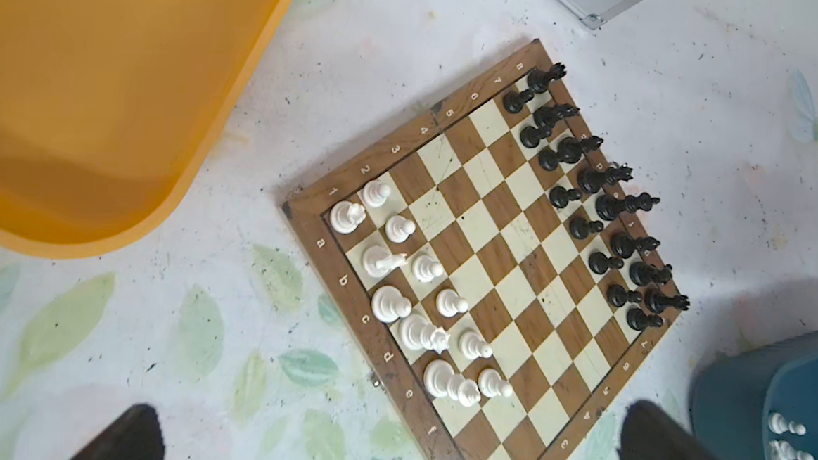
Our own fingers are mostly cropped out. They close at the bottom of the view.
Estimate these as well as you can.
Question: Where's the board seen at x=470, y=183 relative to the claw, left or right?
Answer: Right.

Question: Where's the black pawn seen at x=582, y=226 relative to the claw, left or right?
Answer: Right.

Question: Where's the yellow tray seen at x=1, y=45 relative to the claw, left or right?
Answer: Left.

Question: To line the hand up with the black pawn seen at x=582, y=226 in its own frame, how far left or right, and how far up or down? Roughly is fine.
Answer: Move 14 centimetres to the right and 11 centimetres down.

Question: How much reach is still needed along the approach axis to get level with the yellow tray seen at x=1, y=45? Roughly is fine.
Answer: Roughly 19 centimetres ahead of the tips.

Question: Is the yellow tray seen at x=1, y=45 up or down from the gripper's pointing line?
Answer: It's up.

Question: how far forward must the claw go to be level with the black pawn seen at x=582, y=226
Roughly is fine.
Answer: It's 23 centimetres.

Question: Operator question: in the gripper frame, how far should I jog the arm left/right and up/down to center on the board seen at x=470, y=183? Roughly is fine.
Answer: To line the gripper up with the board seen at x=470, y=183 in its own frame, it should move 6 centimetres to the right and 7 centimetres down.

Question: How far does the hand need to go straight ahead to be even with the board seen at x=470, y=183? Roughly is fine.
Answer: 23 centimetres from the fingertips.

